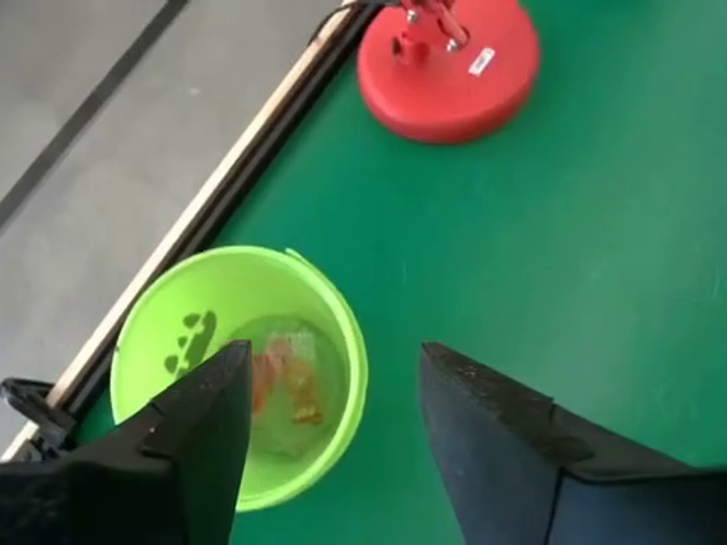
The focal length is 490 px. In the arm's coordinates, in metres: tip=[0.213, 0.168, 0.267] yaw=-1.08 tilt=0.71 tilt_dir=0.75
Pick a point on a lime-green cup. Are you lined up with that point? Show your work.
Lime-green cup: at (238, 285)
Going straight down, the gripper lands at: (387, 421)
Gap right in the image ≈ -0.093 m
Gap up in the image ≈ 0.089 m
Image right, in the arm's axes = (cos(yaw), sin(yaw)) = (cos(-1.08), sin(-1.08)) = (0.471, -0.882)
Image up, in the arm's axes = (-sin(yaw), cos(yaw)) = (0.882, 0.471)
Move = gap right × image right + gap up × image up = -0.093 × (0.471, -0.882) + 0.089 × (0.882, 0.471) = (0.035, 0.124) m
Goal = tip + move = (0.213, 0.168) + (0.035, 0.124) = (0.248, 0.292) m
Length of the move = √(0.035² + 0.124²) = 0.129 m
Lined up (within 0.02 m)? 0.129 ≥ 0.02, so no
